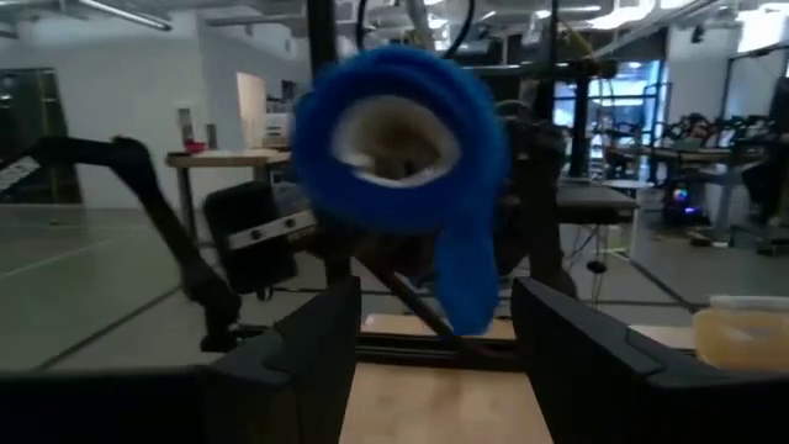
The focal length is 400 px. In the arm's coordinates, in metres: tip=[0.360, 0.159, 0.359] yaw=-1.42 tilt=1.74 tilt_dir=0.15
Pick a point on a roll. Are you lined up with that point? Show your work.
Roll: pixel (398, 99)
Where the gripper would land if lowered vertically: (436, 291)
Error right in the picture ≈ -0.008 m
Error up in the picture ≈ 0.000 m
Picture right, in the arm's axes = (cos(yaw), sin(yaw)) = (cos(-1.42), sin(-1.42)) = (0.150, -0.989)
Picture up, in the arm's axes = (-sin(yaw), cos(yaw)) = (0.989, 0.150)
Move = error right × picture right + error up × picture up = -0.008 × (0.150, -0.989) + 0.000 × (0.989, 0.150) = (-0.001, 0.008) m
Goal = tip + move = (0.360, 0.159) + (-0.001, 0.008) = (0.359, 0.167) m
Length of the move = √((-0.001)² + 0.008²) = 0.008 m
Lined up (within 0.02 m)? 0.008 < 0.02, so yes
